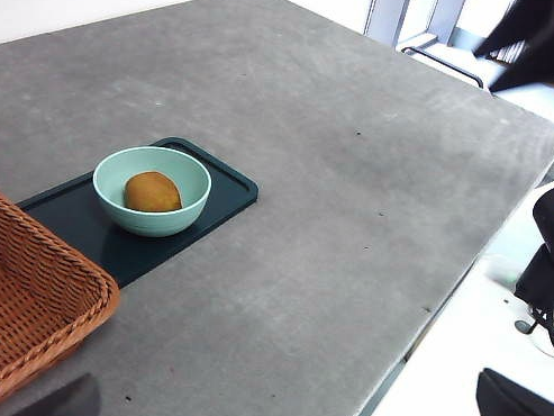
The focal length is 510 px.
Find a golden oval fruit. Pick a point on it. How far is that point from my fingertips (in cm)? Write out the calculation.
Where the fingertips would meet: at (294, 385), depth ≈ 12.3 cm
Golden oval fruit: at (153, 191), depth ≈ 54.2 cm
Forward = object depth - fingertip depth = 54.2 - 12.3 = 41.9 cm
Right of the fingertips ≈ -14.7 cm
Down from the fingertips ≈ -10.5 cm
Distance = √(forward² + right² + down²) = √(41.9² + (-14.7)² + (-10.5)²) = 45.6 cm
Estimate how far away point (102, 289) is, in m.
0.421
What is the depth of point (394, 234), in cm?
63.9
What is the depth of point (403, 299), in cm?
56.0
